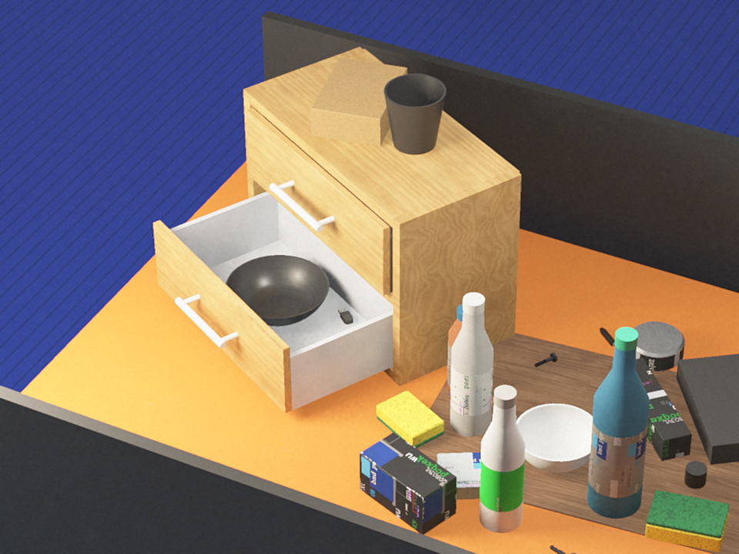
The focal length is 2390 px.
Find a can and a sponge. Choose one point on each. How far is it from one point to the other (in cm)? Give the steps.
Can: at (660, 345), depth ≈ 357.5 cm
Sponge: at (409, 419), depth ≈ 345.8 cm
Gap in the image plane ≈ 39.1 cm
Depth gap = 357.5 - 345.8 = 11.7 cm
Straight-line distance = sqrt(gap in the image plane^2 + depth gap^2) = sqrt(39.1^2 + 11.7^2) = 40.8 cm
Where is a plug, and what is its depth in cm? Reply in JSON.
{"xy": [346, 316], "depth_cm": 364.2}
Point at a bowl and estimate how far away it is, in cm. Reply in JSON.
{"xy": [556, 437], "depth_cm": 345.3}
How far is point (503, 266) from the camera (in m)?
3.551
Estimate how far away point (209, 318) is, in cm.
359.7
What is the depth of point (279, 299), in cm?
368.6
